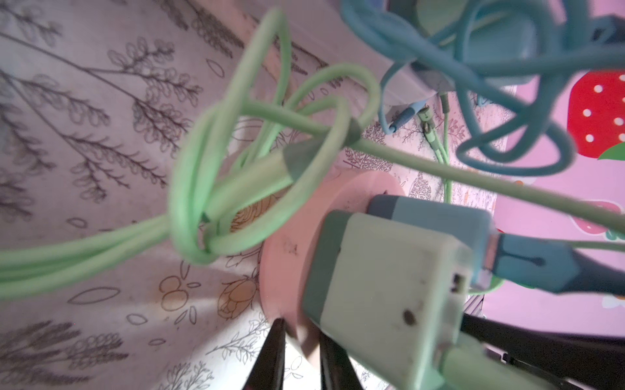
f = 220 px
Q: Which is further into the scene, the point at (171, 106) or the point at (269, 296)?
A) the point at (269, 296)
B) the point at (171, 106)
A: A) the point at (269, 296)
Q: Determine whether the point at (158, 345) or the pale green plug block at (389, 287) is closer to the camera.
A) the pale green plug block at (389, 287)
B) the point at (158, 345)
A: A) the pale green plug block at (389, 287)
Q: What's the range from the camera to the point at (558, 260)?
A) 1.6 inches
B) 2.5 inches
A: B) 2.5 inches
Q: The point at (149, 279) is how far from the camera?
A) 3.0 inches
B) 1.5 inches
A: A) 3.0 inches
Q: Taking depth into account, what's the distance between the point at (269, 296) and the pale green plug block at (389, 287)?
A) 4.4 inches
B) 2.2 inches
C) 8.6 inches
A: B) 2.2 inches
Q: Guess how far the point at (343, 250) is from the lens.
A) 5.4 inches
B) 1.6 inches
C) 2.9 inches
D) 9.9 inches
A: C) 2.9 inches
